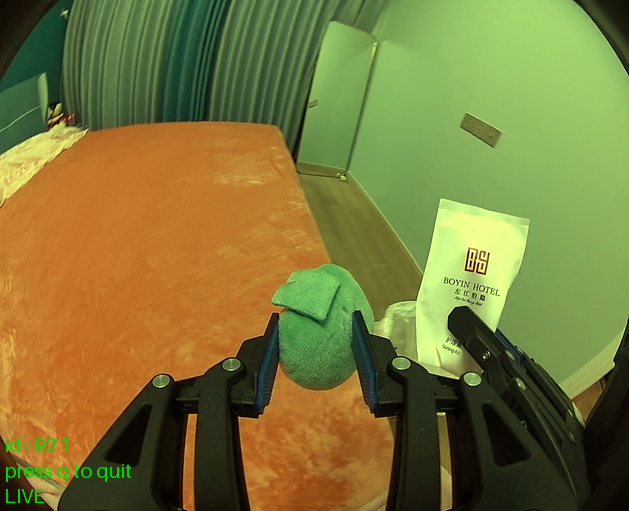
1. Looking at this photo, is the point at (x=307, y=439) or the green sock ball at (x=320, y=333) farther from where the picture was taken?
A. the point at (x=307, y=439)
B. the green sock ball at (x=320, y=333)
A. the point at (x=307, y=439)
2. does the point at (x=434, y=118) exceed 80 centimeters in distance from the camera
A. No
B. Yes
B. Yes
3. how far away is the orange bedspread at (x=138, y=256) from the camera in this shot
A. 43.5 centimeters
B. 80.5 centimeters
A. 43.5 centimeters
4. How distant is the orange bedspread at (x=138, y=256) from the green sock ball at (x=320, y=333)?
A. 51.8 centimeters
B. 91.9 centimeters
A. 51.8 centimeters
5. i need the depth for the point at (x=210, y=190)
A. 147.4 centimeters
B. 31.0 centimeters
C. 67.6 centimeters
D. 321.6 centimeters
C. 67.6 centimeters
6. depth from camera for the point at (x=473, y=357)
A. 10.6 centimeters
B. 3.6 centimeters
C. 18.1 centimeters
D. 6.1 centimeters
A. 10.6 centimeters
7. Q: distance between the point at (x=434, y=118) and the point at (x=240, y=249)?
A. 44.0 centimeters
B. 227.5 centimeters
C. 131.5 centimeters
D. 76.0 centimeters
C. 131.5 centimeters
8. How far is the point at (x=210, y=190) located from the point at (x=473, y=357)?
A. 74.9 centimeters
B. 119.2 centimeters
A. 74.9 centimeters
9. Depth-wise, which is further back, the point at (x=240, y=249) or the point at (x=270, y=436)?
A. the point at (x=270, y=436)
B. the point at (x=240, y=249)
B. the point at (x=240, y=249)
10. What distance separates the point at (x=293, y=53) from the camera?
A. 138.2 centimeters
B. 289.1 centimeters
A. 138.2 centimeters
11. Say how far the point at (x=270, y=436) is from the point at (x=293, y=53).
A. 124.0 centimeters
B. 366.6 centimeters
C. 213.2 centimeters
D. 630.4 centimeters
C. 213.2 centimeters
